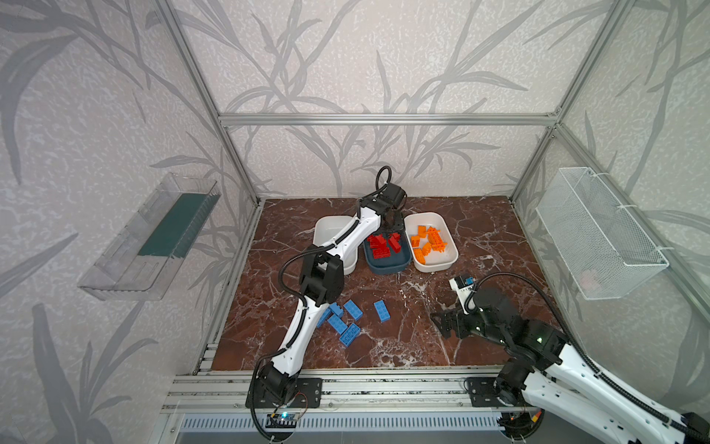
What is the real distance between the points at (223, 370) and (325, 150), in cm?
81.4
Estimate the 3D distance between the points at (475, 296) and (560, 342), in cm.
16.7
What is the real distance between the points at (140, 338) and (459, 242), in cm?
102.8
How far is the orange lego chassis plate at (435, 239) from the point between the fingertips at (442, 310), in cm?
33.4
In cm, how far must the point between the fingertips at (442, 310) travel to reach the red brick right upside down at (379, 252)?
33.9
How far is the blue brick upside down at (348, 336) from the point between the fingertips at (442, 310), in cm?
29.7
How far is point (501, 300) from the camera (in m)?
0.550
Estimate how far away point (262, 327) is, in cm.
87.1
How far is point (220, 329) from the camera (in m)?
0.878
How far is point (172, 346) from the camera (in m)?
0.773
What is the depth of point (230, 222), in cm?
108.8
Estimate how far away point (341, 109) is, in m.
0.953
